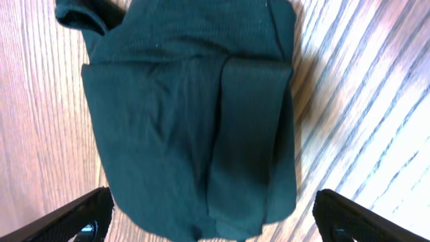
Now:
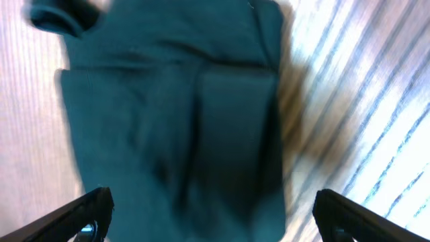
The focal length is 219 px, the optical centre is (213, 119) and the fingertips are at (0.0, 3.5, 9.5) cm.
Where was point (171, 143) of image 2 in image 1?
[195, 131]
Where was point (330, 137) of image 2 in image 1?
[336, 121]
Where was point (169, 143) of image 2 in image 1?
[193, 131]
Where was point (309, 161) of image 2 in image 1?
[317, 143]
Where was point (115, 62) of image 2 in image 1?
[139, 56]
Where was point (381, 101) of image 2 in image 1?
[382, 89]
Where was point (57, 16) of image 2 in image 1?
[81, 14]
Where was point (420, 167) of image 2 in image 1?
[416, 147]
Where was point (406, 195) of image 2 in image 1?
[403, 171]
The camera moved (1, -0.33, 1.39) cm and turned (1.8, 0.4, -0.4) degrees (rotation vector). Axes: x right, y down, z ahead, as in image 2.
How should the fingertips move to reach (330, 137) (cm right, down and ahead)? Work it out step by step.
Match in image 1: (336, 121)
Lens distortion: small
Without the rotation = (336, 121) rotated by (-1.8, -0.4, 0.4) degrees = (334, 129)
Shift in y = 129 - 137 = -8 px, too small to triangulate
Depth by eye ≈ 11.1 cm
Right of the camera = (x - centre x) * depth / focal length = (330 - 213) * 11.1 / 219 = 5.9 cm
Down from the camera = (y - centre y) * depth / focal length = (137 - 119) * 11.1 / 219 = 0.9 cm
From the fingertips = (right, down, depth) - fingertips = (5.9, 0.9, 11.1) - (0.0, 3.5, 9.5) = (5.9, -2.6, 1.6) cm
Is that point where the fingertips would close? no
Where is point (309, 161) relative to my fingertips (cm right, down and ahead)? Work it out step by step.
Match in image 1: (317, 143)
Lens distortion: small
Without the rotation = (317, 143) rotated by (-1.8, -0.4, 0.4) degrees = (315, 151)
Shift in y = 151 - 161 = -10 px
Pixels from centre = 151 - 119 = 32 px
Depth = (focal length * move down - pixels from centre * move ahead) / shift = (219 * (-0.33) - 32 * 1.39) / (-10) = (-72.27 - 44.48) / (-10) = -116.75 / (-10) = 11.7 cm
Right of the camera = (x - centre x) * depth / focal length = (309 - 213) * 11.7 / 219 = 5.1 cm
Down from the camera = (y - centre y) * depth / focal length = (161 - 119) * 11.7 / 219 = 2.2 cm
From the fingertips = (right, down, depth) - fingertips = (5.1, 2.2, 11.7) - (0.0, 3.5, 9.5) = (5.1, -1.3, 2.2) cm
Is that point where the fingertips would close? no
